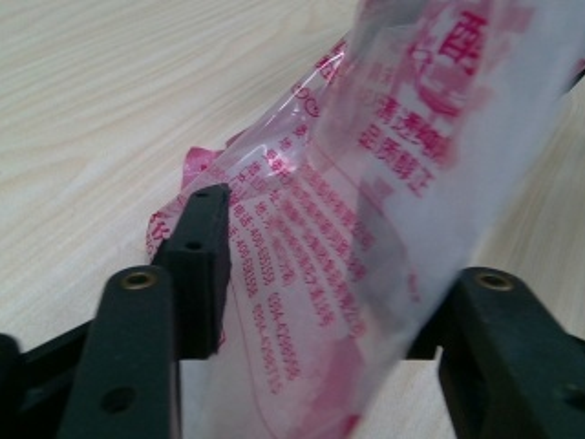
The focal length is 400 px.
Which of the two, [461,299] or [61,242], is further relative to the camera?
[61,242]

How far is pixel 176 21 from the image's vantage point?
27.6 cm

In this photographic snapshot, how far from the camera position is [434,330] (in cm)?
8.0

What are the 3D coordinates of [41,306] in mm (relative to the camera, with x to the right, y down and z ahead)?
(-91, 32, 138)

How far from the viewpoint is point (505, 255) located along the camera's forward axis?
20.8cm

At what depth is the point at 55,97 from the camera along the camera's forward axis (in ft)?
0.667

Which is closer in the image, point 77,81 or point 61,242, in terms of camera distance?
point 61,242

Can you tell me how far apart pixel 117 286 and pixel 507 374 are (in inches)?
2.54

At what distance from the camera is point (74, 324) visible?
0.449 feet

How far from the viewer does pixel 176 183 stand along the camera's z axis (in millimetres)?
187

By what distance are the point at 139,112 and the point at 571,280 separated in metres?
0.240

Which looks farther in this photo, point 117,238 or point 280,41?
point 280,41

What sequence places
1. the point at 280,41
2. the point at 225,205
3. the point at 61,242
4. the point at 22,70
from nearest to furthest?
the point at 225,205
the point at 61,242
the point at 22,70
the point at 280,41

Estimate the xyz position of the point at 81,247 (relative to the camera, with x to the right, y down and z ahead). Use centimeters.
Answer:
(-8.5, 1.2, 15.5)

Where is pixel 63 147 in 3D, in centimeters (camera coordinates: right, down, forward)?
(-11.1, -3.5, 18.4)

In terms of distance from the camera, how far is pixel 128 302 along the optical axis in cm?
6.8

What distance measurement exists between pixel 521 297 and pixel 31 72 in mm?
251

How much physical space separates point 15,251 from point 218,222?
109 mm

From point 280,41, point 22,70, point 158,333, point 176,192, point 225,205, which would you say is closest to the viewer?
point 158,333

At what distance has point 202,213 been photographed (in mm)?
91

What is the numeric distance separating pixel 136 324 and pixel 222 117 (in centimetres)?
17.8

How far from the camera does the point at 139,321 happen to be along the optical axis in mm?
64

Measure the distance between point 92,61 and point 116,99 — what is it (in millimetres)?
39
